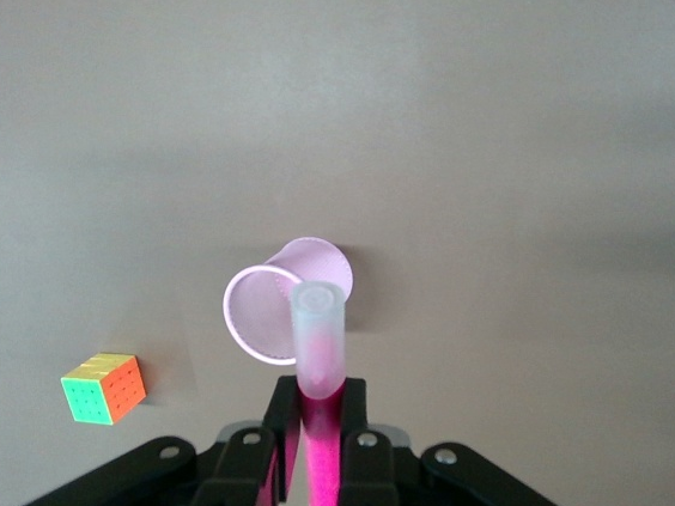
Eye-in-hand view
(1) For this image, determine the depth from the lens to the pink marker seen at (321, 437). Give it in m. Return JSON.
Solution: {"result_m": 0.157}
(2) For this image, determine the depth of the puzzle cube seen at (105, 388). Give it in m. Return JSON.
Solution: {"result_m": 0.542}
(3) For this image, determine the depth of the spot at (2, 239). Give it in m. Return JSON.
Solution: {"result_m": 0.596}
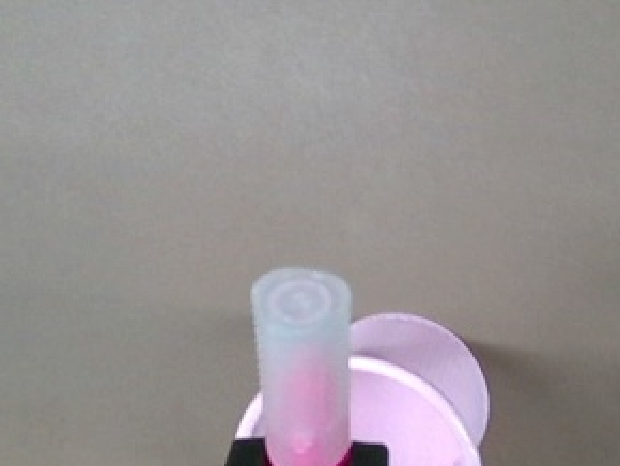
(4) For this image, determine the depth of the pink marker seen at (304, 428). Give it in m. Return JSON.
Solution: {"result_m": 0.138}
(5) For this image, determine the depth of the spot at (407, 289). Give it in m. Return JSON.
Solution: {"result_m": 0.380}
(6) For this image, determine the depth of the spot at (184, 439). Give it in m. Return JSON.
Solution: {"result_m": 0.418}
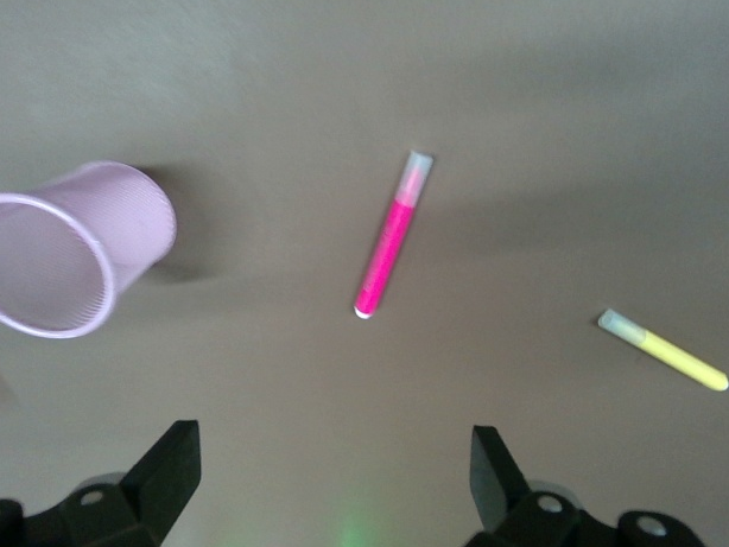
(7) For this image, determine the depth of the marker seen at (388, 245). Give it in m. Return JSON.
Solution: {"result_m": 0.340}
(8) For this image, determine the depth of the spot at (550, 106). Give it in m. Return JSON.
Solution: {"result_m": 0.303}
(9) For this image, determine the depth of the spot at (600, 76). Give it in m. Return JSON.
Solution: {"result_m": 0.295}
